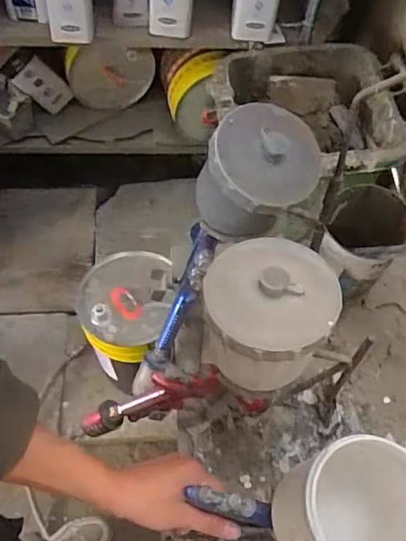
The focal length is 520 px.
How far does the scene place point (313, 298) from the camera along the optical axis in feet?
1.287

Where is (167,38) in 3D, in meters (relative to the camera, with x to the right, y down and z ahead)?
(-0.095, -0.597, 1.402)

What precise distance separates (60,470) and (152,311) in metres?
0.763

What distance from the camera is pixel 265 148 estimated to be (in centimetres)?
47.5

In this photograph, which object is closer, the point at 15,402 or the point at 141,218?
the point at 15,402

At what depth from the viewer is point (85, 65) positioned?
5.139 ft

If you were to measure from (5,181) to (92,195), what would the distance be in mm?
324

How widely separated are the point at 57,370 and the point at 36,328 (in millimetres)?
163

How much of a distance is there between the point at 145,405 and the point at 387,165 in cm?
87.6

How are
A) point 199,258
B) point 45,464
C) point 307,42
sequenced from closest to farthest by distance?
point 45,464, point 199,258, point 307,42

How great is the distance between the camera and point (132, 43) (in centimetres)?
147.6

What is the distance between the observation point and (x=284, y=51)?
4.583 feet

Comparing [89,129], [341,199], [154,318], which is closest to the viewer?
[341,199]

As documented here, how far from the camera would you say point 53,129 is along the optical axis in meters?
1.645

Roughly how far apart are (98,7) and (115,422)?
119.5 centimetres

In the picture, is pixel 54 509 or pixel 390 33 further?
pixel 390 33

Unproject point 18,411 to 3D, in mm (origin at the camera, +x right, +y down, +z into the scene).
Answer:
(-164, 125, 443)

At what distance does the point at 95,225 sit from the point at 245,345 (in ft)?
4.911

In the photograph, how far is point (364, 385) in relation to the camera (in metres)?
0.669

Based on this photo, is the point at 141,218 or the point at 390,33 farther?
the point at 141,218

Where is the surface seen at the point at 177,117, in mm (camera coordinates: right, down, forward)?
(-83, -478, 1682)

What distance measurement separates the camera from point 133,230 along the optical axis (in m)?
1.783

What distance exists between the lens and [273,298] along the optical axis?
15.24 inches
